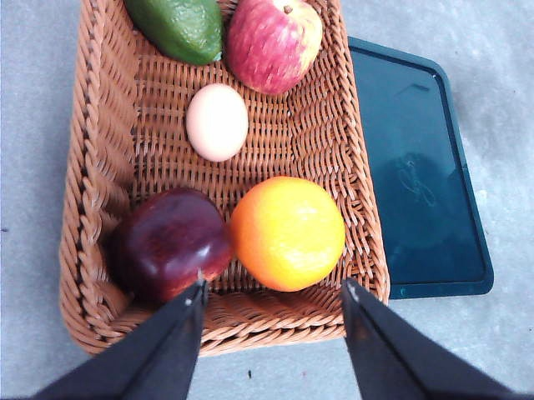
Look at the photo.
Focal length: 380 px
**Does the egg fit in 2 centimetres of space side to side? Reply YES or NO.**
NO

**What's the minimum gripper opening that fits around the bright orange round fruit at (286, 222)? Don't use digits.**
seven centimetres

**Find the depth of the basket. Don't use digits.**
twenty-six centimetres

